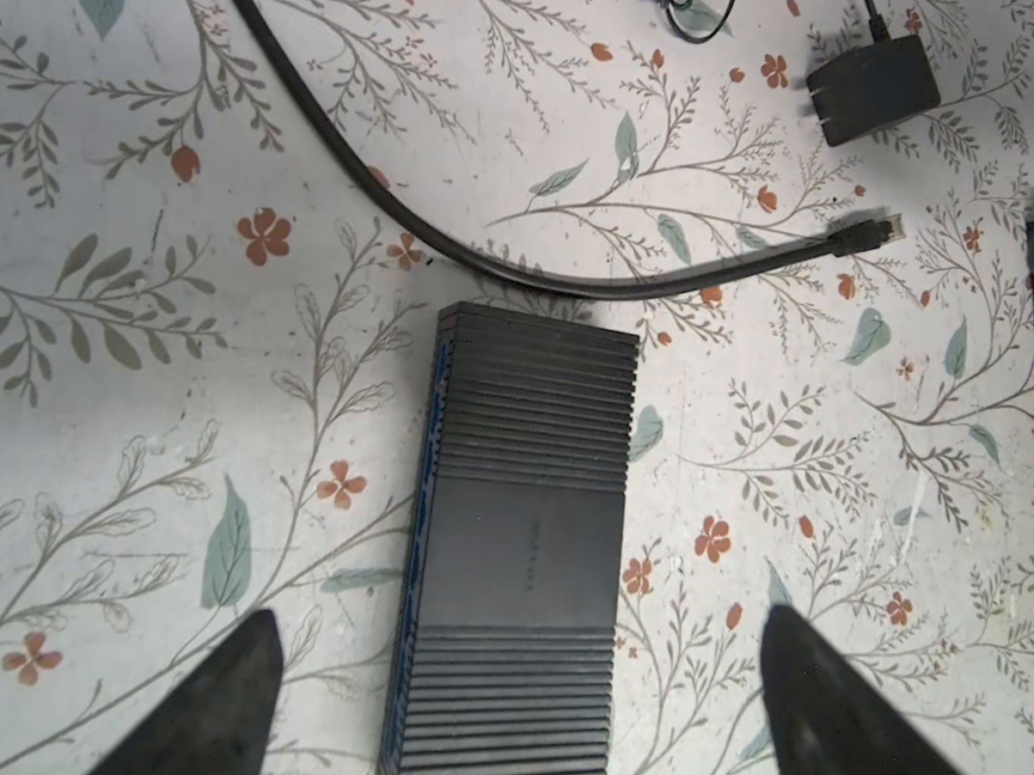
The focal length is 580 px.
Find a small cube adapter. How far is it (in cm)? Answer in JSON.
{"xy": [872, 86], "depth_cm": 26.0}
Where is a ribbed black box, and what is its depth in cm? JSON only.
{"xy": [499, 680], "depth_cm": 17.4}
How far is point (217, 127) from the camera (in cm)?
18.8
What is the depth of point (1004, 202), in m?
0.32
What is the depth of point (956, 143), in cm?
31.4
